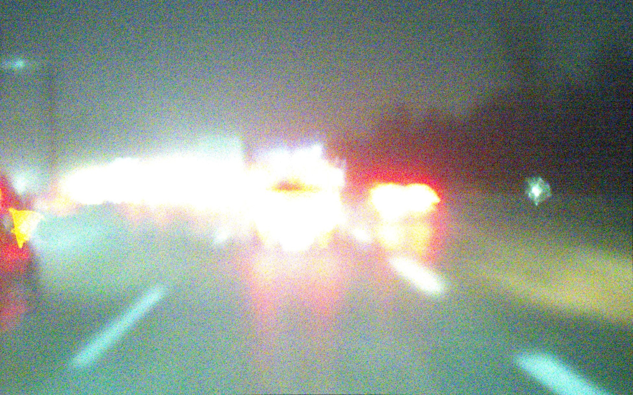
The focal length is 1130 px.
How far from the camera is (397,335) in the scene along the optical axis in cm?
1122

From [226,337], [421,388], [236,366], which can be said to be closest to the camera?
[421,388]

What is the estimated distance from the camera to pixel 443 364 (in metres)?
9.42

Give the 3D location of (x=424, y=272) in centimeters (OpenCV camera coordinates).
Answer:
(179, 128, 1838)

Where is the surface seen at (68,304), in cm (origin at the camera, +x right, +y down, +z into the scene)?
(-305, 137, 1403)

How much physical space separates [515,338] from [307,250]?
1057 cm

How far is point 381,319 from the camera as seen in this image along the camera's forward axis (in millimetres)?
12430

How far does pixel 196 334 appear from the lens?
11185 millimetres

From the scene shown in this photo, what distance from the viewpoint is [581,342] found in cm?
1066

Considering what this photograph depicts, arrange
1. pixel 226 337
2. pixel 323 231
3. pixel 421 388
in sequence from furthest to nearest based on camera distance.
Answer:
pixel 323 231 > pixel 226 337 > pixel 421 388

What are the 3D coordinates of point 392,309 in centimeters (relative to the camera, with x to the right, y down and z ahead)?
(92, 136, 1327)

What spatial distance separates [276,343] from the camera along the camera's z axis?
10790 millimetres

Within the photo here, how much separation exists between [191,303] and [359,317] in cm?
246

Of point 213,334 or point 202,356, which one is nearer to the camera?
point 202,356

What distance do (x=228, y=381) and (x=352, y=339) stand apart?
2.35 m

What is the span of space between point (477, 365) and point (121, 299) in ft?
19.9

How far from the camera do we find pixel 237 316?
12798 millimetres

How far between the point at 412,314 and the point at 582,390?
4.96 m

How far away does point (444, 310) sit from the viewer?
13.6 m

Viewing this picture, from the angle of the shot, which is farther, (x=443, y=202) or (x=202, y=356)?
(x=443, y=202)

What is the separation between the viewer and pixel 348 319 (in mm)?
12484

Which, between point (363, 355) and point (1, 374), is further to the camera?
point (363, 355)

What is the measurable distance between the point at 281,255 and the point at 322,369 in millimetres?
12299
